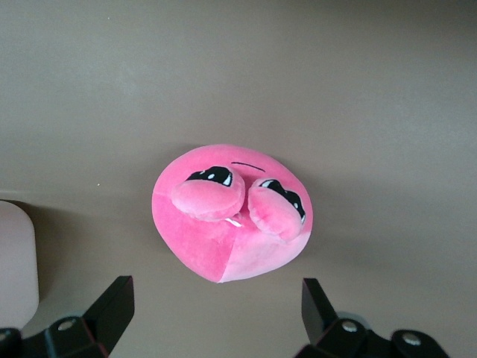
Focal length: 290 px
Q: How should I move — left/right, up/down — so the gripper aims at the toy at 232,212? Answer in a sentence.
A: The offset is 0.006 m right and 0.027 m up.
Q: How far must the end effector move forward until its tips are level with the toy at 232,212? Tell me briefly.
A: 0.063 m forward.
